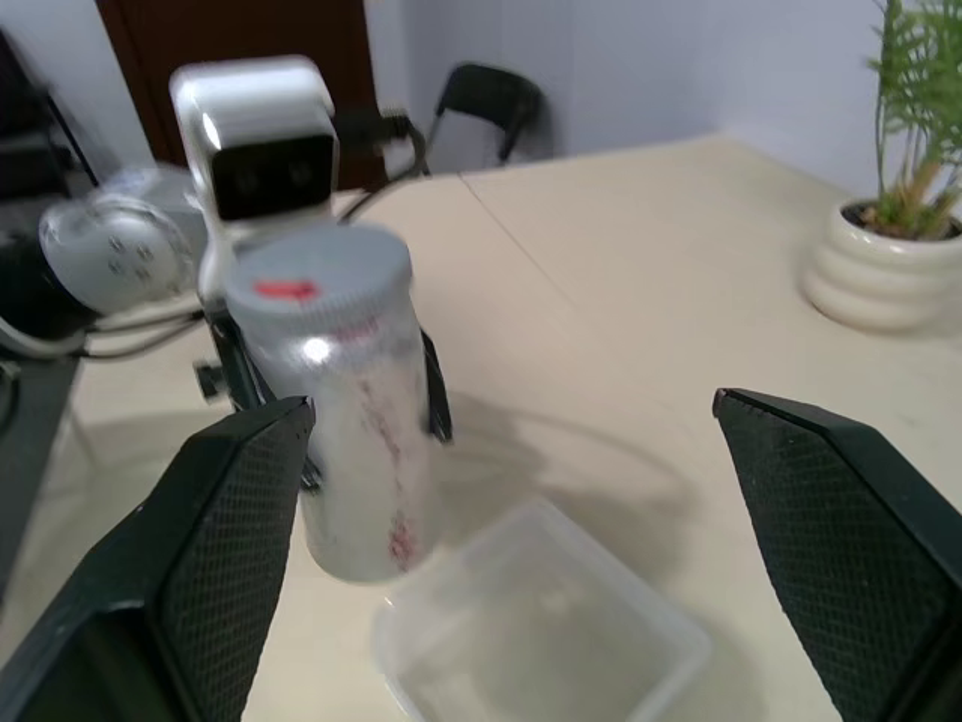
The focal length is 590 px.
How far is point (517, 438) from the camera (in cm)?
37.3
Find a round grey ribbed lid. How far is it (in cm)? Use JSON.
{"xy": [325, 277], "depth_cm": 16.2}
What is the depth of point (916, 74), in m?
0.372
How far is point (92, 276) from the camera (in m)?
0.282
